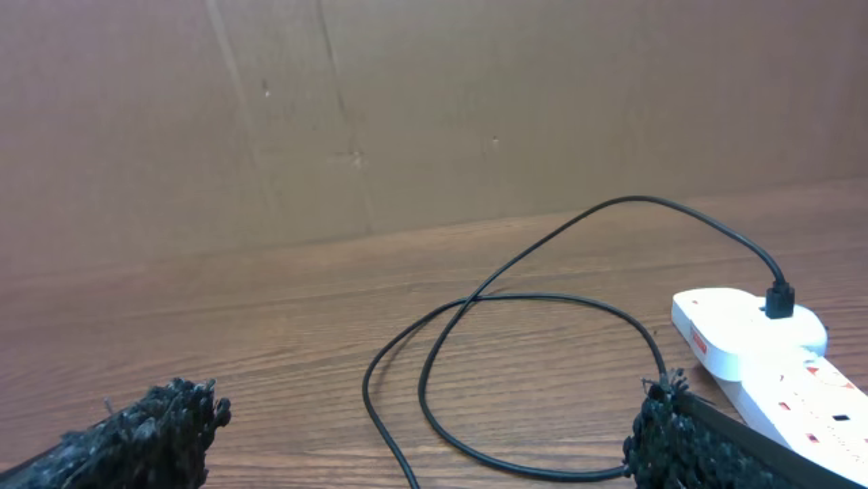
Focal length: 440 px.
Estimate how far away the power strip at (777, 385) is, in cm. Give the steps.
Physical size ≈ 6.3 cm
Endpoints: (740, 414), (825, 349)
Size in the image = √((825 - 740)² + (414 - 349)²) = 107 px
Depth = focal length × physical size / size in the image = 440 × 6.3 / 107 = 25.9 cm
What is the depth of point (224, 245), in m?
0.693
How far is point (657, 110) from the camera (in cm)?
55.2
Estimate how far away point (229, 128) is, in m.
0.612
